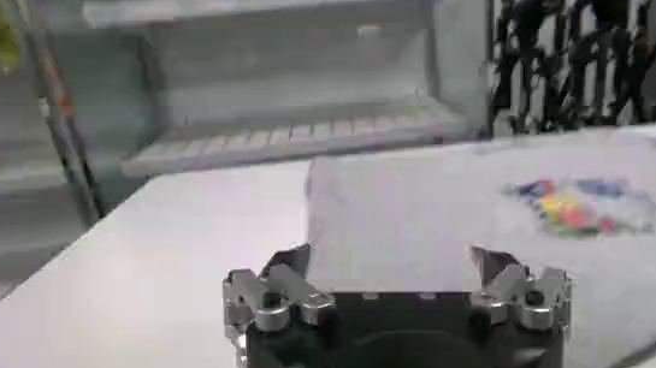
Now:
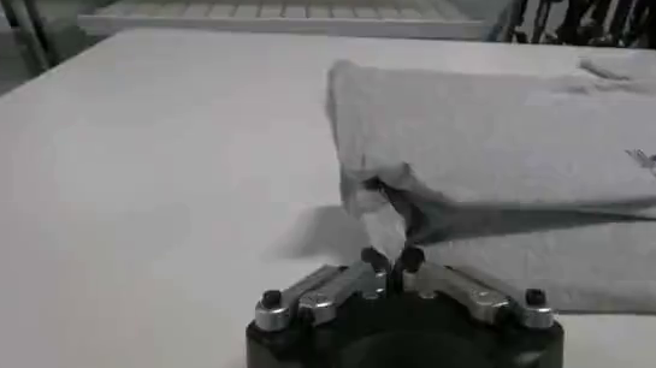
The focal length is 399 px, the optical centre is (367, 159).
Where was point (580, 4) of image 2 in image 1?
[557, 86]
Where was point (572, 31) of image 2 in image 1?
[555, 110]
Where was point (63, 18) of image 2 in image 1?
[108, 166]
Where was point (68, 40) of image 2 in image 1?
[111, 183]
